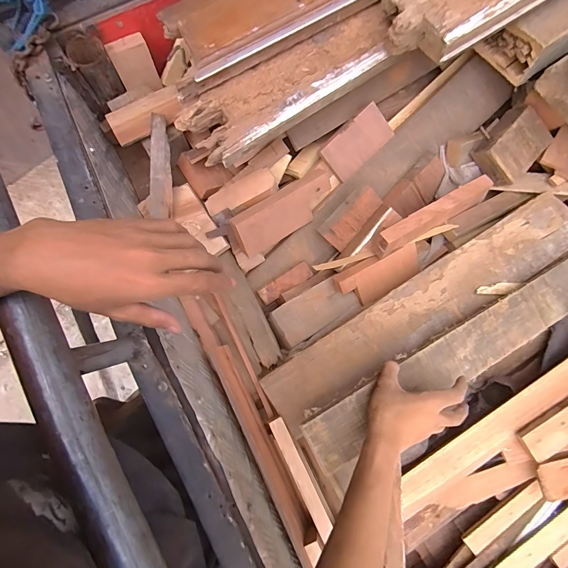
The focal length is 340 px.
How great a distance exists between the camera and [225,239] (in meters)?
0.613

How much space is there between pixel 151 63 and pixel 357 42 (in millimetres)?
354

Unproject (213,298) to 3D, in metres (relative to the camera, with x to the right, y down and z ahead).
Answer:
(-0.125, 0.026, 0.606)

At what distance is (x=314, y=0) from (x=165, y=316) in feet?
1.654

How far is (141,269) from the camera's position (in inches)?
10.18

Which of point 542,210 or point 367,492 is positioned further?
point 542,210

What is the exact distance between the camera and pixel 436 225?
62.3 cm

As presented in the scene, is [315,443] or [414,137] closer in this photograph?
[315,443]

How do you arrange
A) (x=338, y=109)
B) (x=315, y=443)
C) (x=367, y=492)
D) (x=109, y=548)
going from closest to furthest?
(x=109, y=548)
(x=367, y=492)
(x=315, y=443)
(x=338, y=109)

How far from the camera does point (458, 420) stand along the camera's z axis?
446 millimetres

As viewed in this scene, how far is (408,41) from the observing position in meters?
0.495

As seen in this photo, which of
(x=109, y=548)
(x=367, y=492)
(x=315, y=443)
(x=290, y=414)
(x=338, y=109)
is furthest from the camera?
(x=338, y=109)

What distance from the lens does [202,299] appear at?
23.59 inches

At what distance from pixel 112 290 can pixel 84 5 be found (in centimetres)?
55.8

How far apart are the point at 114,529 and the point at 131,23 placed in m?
0.718

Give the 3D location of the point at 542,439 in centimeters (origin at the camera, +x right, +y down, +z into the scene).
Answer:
(36.4, 21.9, 48.4)

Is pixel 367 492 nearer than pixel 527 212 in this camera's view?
Yes

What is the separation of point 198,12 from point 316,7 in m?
0.169

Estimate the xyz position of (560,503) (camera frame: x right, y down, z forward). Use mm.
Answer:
(398, 315, 493)

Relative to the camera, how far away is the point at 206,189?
64.7 centimetres

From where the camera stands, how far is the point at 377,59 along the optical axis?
0.534 meters

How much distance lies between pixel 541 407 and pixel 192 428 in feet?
1.630

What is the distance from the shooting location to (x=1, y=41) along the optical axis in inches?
19.21
